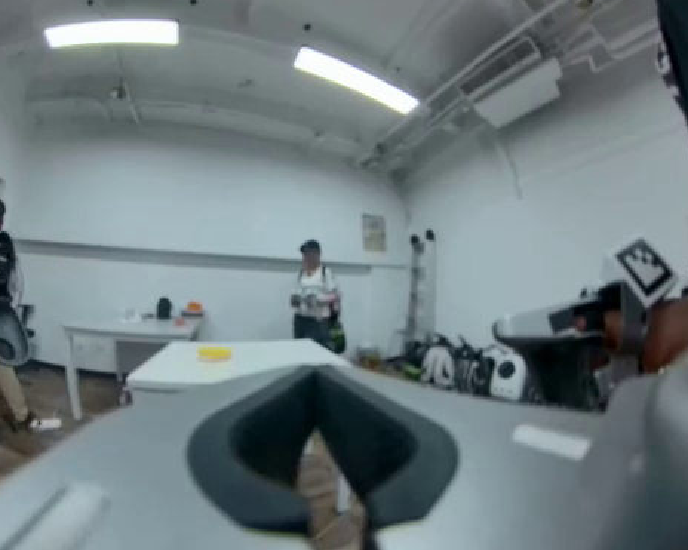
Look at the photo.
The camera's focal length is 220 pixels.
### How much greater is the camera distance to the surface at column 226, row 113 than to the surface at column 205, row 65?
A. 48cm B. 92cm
A. 48cm

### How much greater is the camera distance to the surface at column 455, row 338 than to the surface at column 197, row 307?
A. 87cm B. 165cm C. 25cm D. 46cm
A. 87cm

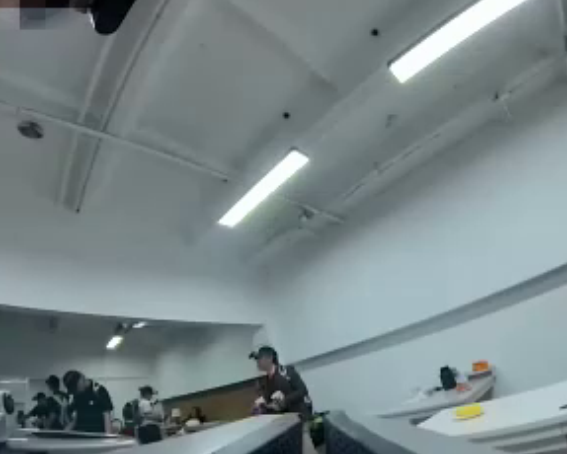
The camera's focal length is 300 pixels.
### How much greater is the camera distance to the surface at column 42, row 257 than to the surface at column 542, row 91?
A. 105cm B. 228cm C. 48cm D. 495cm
C. 48cm

